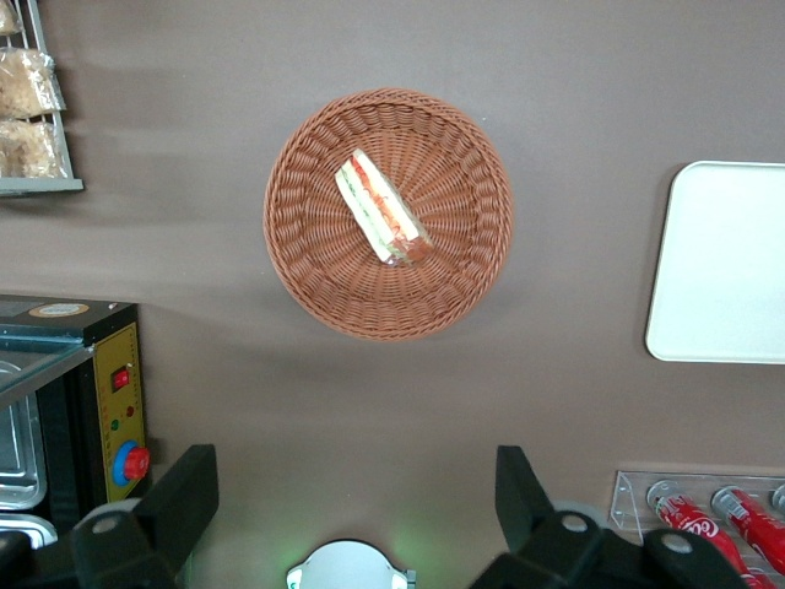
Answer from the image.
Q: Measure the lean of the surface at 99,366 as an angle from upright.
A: 1°
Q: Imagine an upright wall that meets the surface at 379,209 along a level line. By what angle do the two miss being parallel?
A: 50°
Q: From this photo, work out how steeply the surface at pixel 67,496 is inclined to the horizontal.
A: 6°
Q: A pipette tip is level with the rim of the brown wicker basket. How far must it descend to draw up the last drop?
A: 0.045 metres
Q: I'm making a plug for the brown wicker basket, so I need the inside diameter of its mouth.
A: 0.277 metres
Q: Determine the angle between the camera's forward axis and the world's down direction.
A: 13°
